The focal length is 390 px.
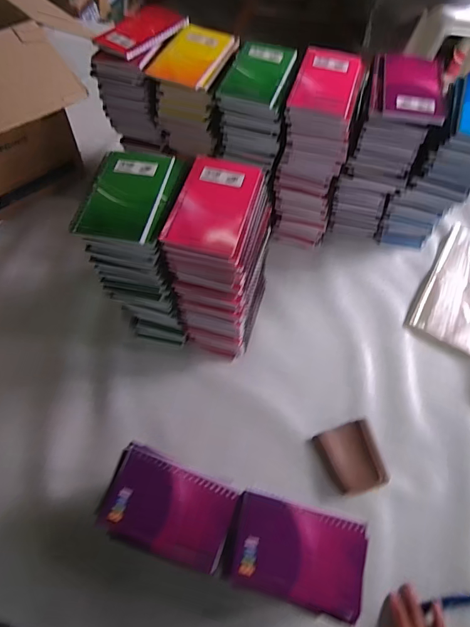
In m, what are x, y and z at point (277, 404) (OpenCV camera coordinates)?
(0.068, 0.144, 0.627)

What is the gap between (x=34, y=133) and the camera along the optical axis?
2.232 ft

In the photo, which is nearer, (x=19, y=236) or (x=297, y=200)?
(x=297, y=200)

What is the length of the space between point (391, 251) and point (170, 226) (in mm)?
510

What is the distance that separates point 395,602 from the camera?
0.51 metres

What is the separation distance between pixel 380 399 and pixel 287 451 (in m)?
0.17

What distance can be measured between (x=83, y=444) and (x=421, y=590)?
0.51 m

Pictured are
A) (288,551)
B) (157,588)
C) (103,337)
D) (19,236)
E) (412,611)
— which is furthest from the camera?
(19,236)

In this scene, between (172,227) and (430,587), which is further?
(430,587)

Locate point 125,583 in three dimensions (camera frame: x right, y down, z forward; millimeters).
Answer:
(-149, 367, 552)

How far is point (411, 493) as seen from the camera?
0.58m

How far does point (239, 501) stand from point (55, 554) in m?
0.30

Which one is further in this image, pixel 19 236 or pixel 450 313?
pixel 19 236

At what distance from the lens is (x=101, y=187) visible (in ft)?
1.48

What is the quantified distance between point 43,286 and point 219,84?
0.53 meters

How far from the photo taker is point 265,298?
2.265 feet

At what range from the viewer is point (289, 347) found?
65.8 cm

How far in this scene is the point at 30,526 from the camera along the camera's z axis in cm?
55.9

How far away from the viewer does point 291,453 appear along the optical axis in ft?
1.96

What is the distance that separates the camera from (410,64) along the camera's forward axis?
0.56m

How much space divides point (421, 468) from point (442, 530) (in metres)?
0.08

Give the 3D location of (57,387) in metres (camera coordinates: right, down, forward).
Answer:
(-0.282, 0.117, 0.631)

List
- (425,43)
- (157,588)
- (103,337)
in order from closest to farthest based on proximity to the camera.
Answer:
(157,588), (103,337), (425,43)
